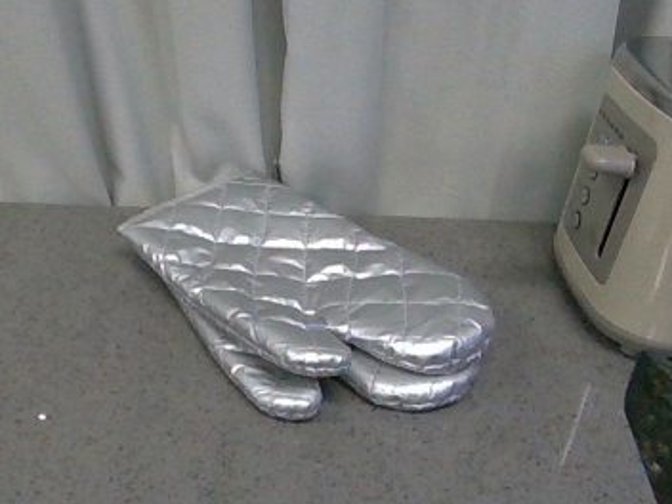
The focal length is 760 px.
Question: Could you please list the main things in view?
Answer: Oven mitts, a toaster, a curtain and a countertop

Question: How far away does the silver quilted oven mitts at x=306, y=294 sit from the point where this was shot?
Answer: ~0.546 m

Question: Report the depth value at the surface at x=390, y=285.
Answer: ~0.543 m

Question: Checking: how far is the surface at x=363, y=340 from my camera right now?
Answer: ~0.501 m

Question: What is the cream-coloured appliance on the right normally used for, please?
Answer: It is normally used for toasting bread.

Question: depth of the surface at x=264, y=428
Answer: ~0.474 m

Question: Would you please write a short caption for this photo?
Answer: Shiny quilted mitts resting on a grey speckled counter

